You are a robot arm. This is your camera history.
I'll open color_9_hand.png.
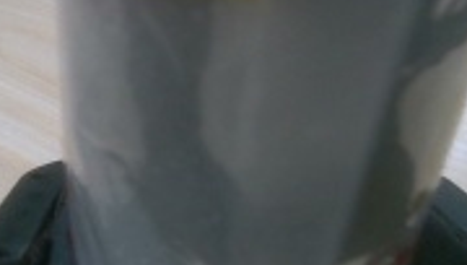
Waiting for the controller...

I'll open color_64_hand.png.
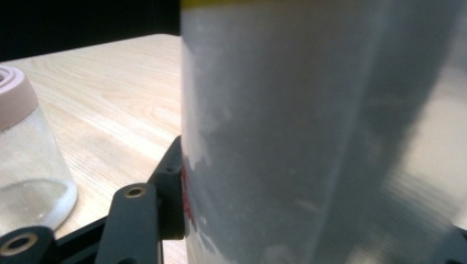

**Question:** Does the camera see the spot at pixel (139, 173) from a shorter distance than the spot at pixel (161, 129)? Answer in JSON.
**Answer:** {"value": true}

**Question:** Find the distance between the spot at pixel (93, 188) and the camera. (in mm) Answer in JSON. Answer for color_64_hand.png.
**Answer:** {"value_mm": 184}

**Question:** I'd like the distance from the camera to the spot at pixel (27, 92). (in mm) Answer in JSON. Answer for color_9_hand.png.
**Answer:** {"value_mm": 251}

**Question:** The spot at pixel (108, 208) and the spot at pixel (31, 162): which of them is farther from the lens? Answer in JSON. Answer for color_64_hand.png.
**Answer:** {"value": "spot at pixel (108, 208)"}

